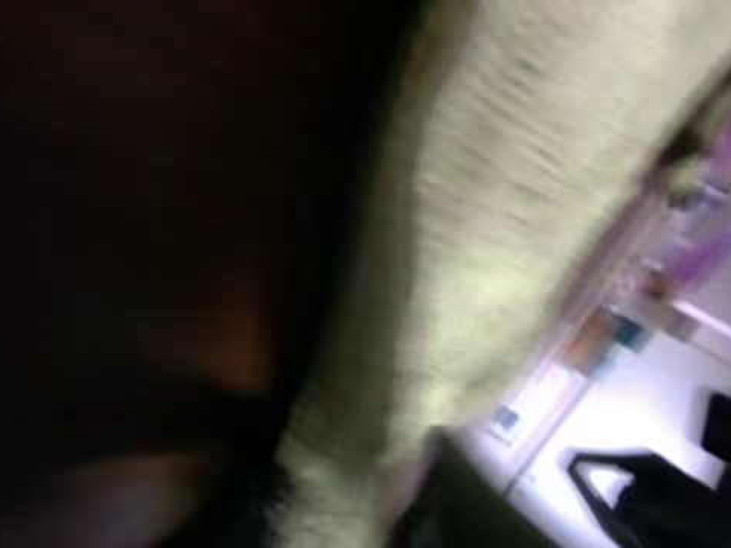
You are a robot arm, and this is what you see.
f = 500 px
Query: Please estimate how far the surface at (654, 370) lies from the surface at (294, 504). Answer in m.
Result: approximately 3.694 m
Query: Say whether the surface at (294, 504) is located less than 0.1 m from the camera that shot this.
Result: yes
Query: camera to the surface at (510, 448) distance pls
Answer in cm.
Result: approximately 352.8 cm
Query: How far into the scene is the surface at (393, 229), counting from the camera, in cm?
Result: approximately 7.8 cm
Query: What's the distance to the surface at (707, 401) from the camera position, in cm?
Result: approximately 33.4 cm
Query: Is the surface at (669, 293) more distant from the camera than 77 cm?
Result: yes
